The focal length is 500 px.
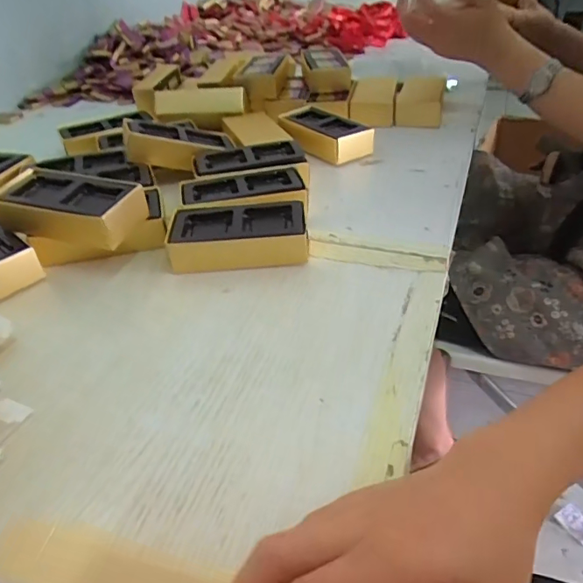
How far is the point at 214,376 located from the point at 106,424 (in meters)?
0.072

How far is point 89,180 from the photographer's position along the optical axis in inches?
16.60

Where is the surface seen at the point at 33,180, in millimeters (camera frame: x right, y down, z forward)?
(-224, -96, 439)

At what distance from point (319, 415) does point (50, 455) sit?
15.9cm

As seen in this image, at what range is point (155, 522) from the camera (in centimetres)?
25.7

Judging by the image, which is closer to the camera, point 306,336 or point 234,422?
point 234,422

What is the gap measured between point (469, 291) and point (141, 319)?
0.498 meters

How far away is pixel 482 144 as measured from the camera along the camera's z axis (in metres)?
1.307

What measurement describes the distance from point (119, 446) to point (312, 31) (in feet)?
3.217

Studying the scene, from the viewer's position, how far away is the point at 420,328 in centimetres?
35.8

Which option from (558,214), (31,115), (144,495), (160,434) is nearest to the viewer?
(144,495)

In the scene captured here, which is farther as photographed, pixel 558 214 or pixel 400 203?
pixel 558 214

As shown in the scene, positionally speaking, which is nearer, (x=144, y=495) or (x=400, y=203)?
(x=144, y=495)

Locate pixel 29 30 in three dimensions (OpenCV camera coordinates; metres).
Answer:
(-0.431, -0.430, 0.829)

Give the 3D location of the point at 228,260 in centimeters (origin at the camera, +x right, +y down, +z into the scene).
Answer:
(-5.2, -2.6, 41.5)

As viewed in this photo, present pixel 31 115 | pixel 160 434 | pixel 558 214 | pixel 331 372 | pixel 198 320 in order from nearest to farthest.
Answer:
pixel 160 434, pixel 331 372, pixel 198 320, pixel 558 214, pixel 31 115

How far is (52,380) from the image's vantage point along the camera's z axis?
0.341 meters

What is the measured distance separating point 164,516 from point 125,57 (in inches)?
33.69

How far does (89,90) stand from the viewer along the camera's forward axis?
836mm

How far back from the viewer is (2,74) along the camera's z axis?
31.69 inches

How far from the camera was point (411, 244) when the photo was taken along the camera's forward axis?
1.426 ft

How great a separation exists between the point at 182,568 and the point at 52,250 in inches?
12.03

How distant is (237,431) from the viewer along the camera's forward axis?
0.298 m
